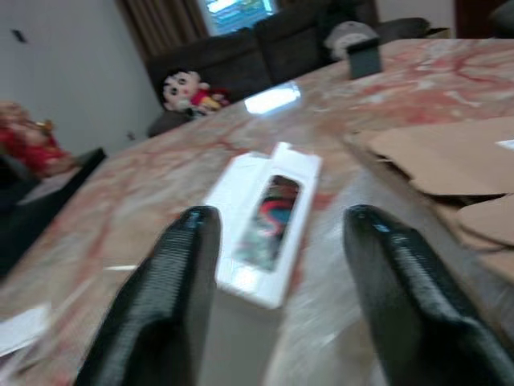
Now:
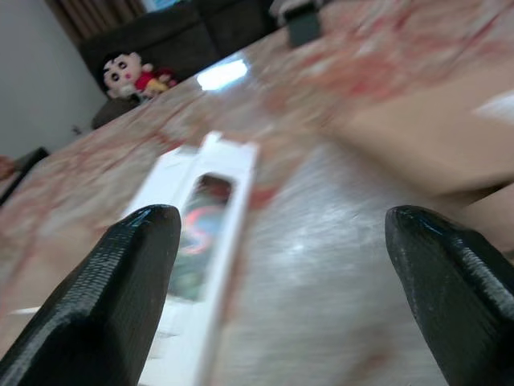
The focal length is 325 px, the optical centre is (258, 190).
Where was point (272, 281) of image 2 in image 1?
[336, 264]
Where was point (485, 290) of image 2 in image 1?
on the gripper
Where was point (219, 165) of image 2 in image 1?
[288, 170]
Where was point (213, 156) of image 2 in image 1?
[283, 162]
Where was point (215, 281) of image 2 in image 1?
[286, 259]
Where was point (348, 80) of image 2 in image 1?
[407, 110]
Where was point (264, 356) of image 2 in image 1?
[330, 317]
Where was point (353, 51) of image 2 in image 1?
[412, 85]
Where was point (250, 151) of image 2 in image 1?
[314, 162]
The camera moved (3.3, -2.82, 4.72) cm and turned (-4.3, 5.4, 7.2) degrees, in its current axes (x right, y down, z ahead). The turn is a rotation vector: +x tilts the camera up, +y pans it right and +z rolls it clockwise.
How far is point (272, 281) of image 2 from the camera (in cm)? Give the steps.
Same point in image 1: (336, 264)
Lens distortion: small
Corrected for the turn = (336, 264) rotated by (4.3, -5.4, -7.2) degrees = (310, 230)
Disparity in y = 230 − 281 = -51 px
Pixels from centre = 230 − 190 = 40 px
Depth = (focal length × move down − pixels from centre × move ahead) ÷ disparity = (325 × (-2.82) − 40 × 4.72) ÷ (-51) = (-916.5 − 188.8) ÷ (-51) = -1105.3 ÷ (-51) = 21.7 cm
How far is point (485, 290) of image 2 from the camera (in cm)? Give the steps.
Same point in image 1: it moves with the camera, so can't triangulate
Depth ≈ 6.0 cm
